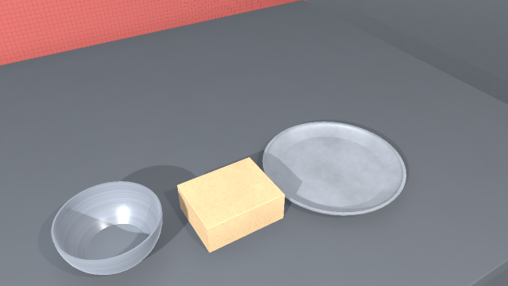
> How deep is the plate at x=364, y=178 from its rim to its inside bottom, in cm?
1.2
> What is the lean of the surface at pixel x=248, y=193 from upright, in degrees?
90
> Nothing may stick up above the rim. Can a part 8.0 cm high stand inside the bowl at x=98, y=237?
no
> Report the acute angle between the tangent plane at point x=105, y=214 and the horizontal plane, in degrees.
53
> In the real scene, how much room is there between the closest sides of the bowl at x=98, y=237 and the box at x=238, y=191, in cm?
3.6
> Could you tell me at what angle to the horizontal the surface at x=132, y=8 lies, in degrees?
90
